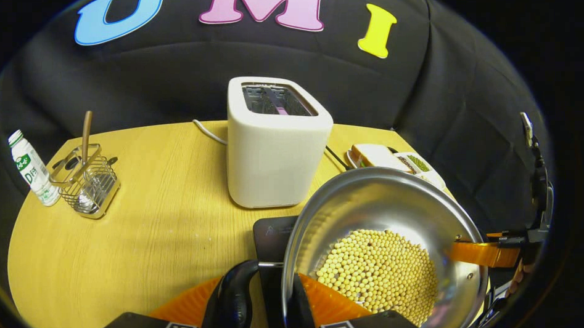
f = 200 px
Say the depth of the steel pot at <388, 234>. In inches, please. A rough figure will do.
9 in
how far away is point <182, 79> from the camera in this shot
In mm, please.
454 mm
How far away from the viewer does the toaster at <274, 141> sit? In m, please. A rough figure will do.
0.21 m
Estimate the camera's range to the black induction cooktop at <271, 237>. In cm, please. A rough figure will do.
20 cm
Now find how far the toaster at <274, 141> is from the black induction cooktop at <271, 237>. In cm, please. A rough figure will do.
12 cm
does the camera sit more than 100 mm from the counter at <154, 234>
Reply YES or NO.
YES
